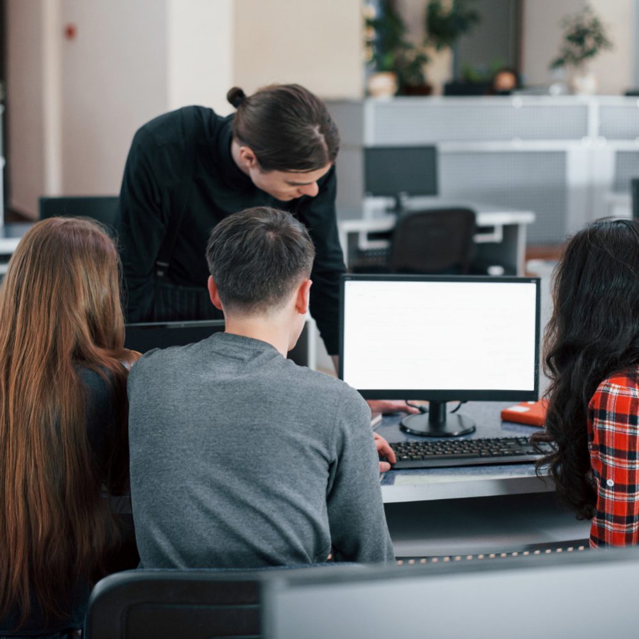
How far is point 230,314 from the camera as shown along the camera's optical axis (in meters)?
1.29

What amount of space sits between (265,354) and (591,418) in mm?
587

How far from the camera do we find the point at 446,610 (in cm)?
57

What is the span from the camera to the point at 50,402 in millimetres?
1342

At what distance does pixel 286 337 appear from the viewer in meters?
1.30

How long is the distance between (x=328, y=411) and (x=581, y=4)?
25.7 feet

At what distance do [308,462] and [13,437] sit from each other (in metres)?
0.46

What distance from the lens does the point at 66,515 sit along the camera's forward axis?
1.34m

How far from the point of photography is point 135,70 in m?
5.23

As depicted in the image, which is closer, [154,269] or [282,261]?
[282,261]

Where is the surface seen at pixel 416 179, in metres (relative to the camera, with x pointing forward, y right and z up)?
(5.32, 0.57, 0.82)

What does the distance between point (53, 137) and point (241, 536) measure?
6.55 metres

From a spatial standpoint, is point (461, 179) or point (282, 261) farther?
point (461, 179)

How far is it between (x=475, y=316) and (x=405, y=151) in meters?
3.58

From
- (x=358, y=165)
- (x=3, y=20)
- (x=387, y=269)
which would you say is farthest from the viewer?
(x=3, y=20)

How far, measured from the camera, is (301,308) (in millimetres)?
1342

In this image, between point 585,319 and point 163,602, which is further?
point 585,319

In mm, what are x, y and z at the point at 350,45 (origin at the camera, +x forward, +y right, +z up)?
(7227, 247, 2180)

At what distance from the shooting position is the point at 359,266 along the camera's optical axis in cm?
477

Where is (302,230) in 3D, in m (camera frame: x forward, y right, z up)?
(1.37, -0.03, 0.13)

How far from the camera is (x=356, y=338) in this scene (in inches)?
73.5

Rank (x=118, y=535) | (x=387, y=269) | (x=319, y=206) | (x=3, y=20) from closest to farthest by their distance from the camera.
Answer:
(x=118, y=535), (x=319, y=206), (x=387, y=269), (x=3, y=20)

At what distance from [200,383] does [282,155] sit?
0.83 metres
